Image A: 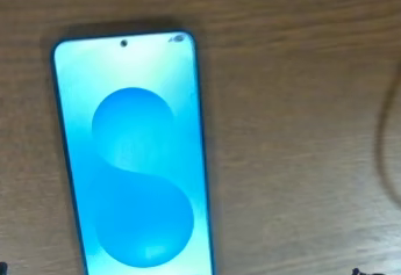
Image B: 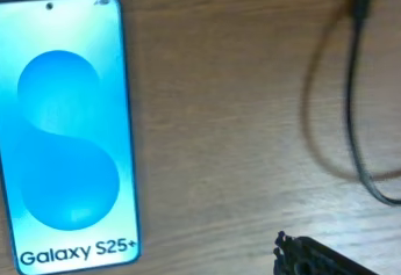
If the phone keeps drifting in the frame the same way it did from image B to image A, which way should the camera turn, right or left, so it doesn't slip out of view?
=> Right.
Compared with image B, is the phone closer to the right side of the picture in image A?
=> Yes.
